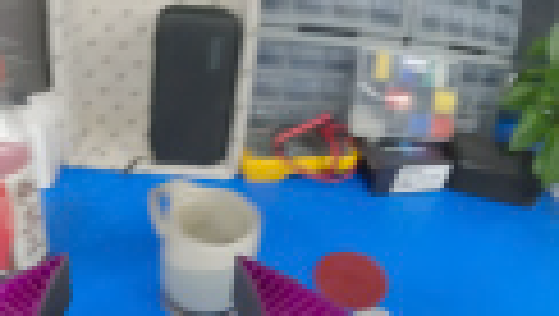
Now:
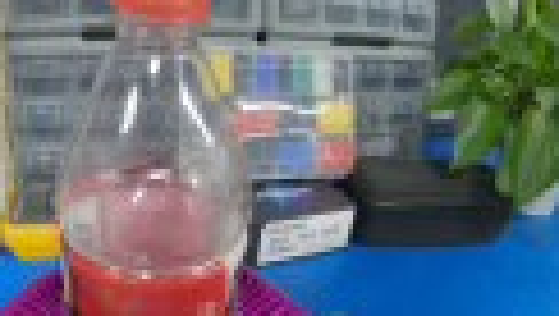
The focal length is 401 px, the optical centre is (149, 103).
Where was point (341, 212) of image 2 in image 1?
[441, 166]
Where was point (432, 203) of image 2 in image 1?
[495, 171]
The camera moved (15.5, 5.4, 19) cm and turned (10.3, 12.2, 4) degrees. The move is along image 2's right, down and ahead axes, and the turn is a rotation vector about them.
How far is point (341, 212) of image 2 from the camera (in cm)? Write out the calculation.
Match in image 1: (441, 166)
Lens distortion: too large to triangulate
Estimated depth: about 32.9 cm
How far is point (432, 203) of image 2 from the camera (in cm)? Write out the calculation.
Match in image 1: (495, 171)
Lens distortion: too large to triangulate
Estimated depth: about 30.6 cm
